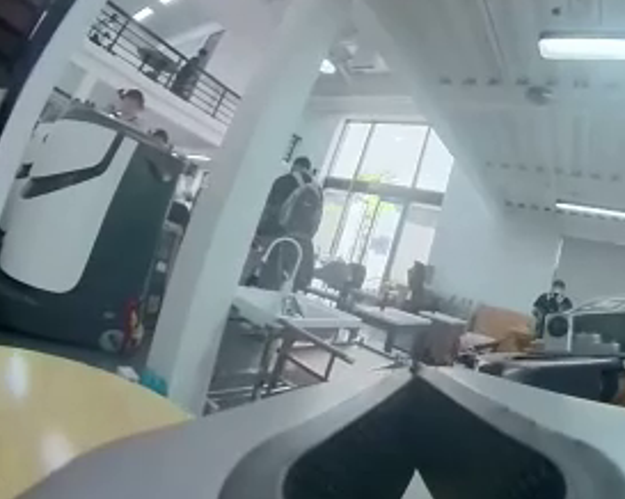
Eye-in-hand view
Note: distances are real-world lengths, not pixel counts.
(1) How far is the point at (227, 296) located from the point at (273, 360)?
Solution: 1.1 feet.
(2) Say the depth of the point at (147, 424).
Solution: 2.0 feet.
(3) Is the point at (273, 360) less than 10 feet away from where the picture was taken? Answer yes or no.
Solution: Yes.
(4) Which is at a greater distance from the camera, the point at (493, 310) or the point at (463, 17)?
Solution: The point at (493, 310).
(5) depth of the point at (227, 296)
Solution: 5.3 feet.
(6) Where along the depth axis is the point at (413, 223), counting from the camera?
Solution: 18.2 feet.
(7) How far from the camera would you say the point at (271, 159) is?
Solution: 5.3 feet.
